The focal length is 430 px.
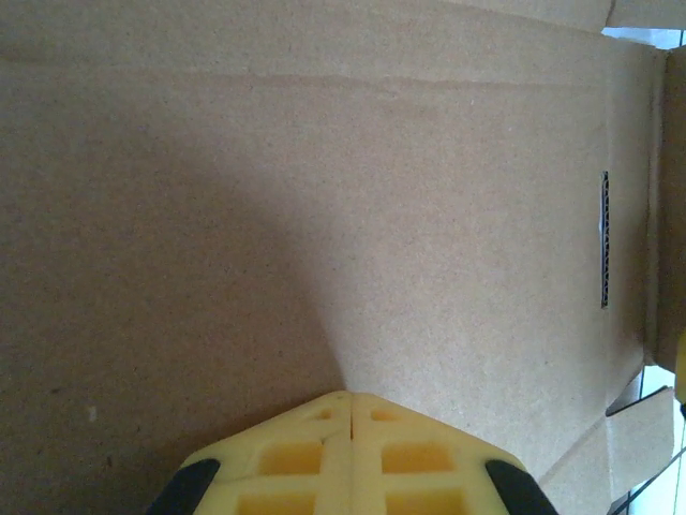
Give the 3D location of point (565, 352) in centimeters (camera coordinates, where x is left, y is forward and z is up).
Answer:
(-8.9, 16.6, -3.6)

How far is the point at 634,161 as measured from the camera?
19.3 cm

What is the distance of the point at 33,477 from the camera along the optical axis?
0.062m

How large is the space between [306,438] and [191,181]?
0.157 ft

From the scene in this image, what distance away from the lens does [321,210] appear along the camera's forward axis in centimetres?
9.0

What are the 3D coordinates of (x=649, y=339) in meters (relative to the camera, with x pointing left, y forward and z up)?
(-0.164, 0.224, -0.042)

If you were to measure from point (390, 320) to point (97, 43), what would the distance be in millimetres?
80

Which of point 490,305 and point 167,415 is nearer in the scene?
point 167,415

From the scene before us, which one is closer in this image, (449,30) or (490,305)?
(449,30)

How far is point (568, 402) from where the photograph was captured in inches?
6.78

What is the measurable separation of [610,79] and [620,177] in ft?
0.136

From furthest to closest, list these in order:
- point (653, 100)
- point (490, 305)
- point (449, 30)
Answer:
1. point (653, 100)
2. point (490, 305)
3. point (449, 30)

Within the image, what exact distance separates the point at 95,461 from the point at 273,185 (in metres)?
0.056

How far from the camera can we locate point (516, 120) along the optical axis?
131 millimetres

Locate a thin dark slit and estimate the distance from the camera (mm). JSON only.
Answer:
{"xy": [604, 238], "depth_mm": 179}

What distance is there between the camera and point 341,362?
0.097m

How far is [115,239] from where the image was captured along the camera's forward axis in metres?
0.066

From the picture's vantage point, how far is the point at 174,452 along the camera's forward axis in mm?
75
